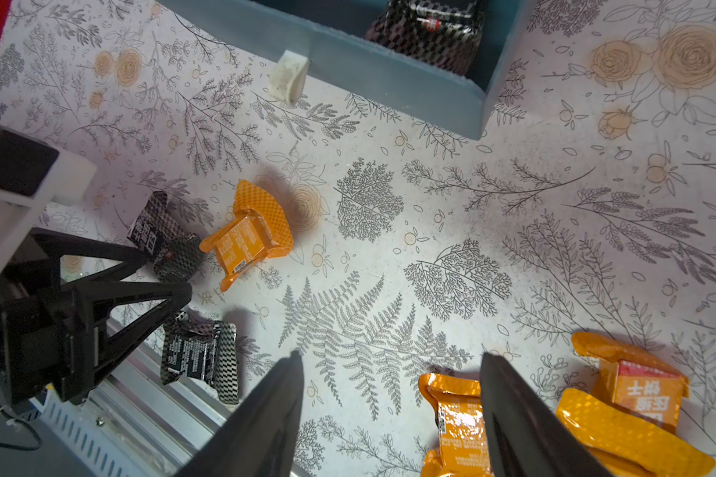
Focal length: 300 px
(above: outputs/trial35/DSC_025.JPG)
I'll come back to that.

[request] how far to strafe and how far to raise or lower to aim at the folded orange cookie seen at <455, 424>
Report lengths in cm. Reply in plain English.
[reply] To center the folded orange cookie seen at <455, 424> on the tool axis, the gripper moves 4.4 cm to the right and 11.9 cm down.
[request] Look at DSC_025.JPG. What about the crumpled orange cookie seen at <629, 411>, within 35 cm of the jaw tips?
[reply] Yes
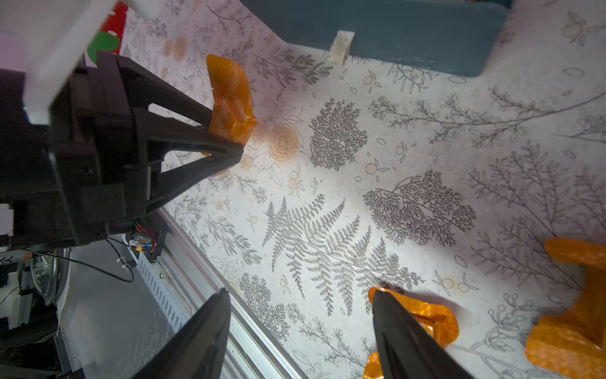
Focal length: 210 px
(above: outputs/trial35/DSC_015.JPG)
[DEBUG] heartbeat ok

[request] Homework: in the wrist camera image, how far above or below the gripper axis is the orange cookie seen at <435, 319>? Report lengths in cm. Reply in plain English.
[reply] The TCP, moving up or down in the tool frame to center on the orange cookie seen at <435, 319>, needs to go 5.7 cm down.
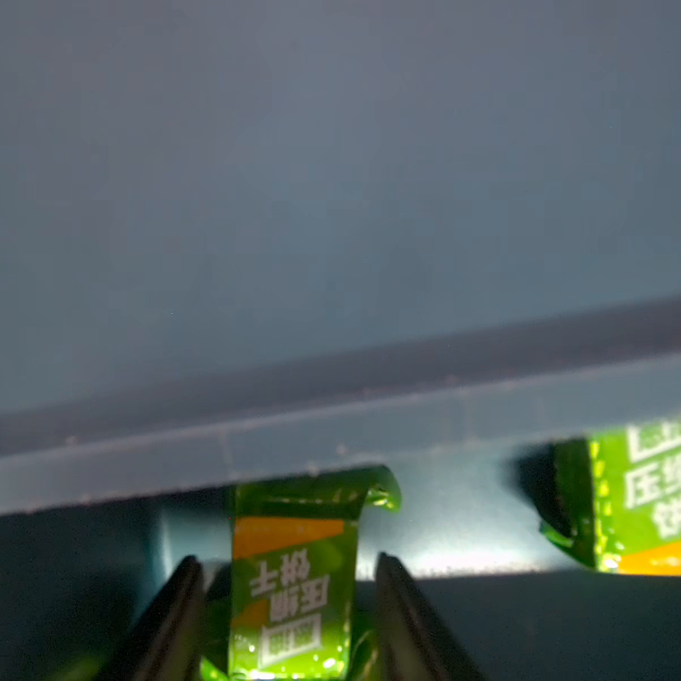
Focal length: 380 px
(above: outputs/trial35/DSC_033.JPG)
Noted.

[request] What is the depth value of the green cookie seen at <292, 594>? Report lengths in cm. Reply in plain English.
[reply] The range from the camera to the green cookie seen at <292, 594> is 8.4 cm.
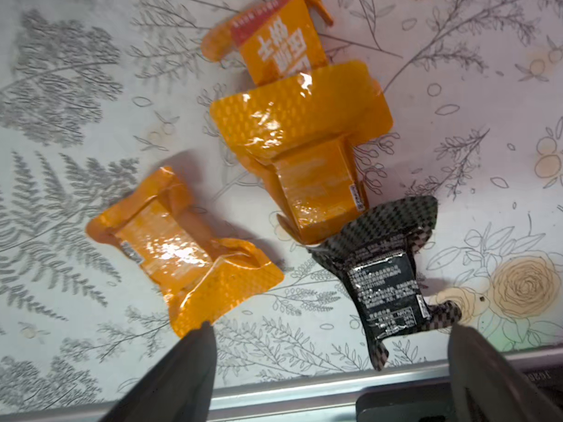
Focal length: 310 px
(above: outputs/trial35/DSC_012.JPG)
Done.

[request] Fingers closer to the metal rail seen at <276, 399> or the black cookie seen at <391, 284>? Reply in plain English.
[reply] Looking at the black cookie seen at <391, 284> and the metal rail seen at <276, 399>, the one closer to the robot's fingers is the black cookie.
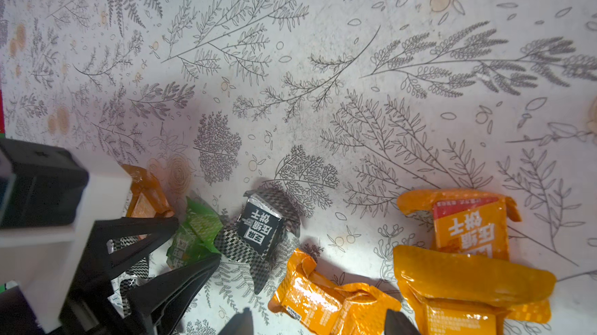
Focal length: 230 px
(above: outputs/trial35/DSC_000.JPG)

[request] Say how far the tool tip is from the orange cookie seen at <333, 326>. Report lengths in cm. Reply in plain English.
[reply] Measured from the fingertips, the orange cookie seen at <333, 326> is 7.6 cm away.
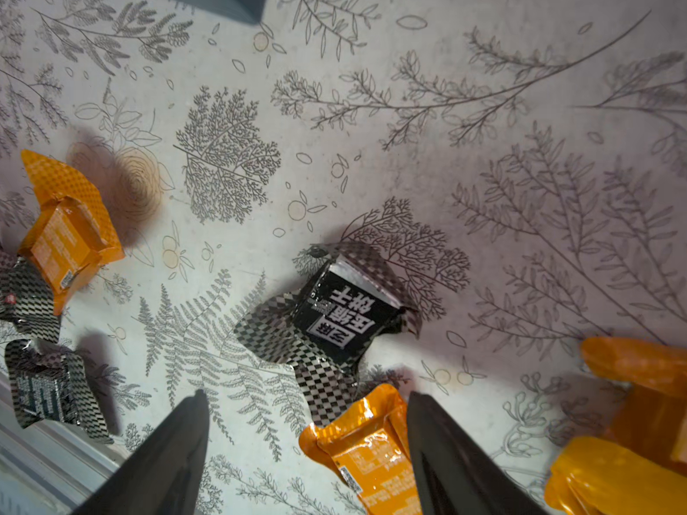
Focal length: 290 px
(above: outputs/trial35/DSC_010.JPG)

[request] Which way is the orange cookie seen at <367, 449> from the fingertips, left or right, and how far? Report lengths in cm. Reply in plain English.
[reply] Centering the tool tip on the orange cookie seen at <367, 449> calls for a sideways translation of 2.7 cm to the right.
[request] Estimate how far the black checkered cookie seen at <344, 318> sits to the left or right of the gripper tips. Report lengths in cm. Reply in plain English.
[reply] The left/right displacement of the black checkered cookie seen at <344, 318> relative to the tool tip is 1.5 cm to the right.
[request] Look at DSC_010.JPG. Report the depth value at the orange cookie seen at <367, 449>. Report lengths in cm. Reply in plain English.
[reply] Relative to the camera, the orange cookie seen at <367, 449> sits at a depth of 12.7 cm.
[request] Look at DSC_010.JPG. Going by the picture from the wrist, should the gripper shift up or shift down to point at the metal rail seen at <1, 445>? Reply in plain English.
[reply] For pointing at the metal rail seen at <1, 445>, the required shift in the wrist image is down.
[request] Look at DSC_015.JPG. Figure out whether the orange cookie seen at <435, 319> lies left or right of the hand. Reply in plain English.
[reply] To bring the tool in line with the orange cookie seen at <435, 319>, nudge it right.
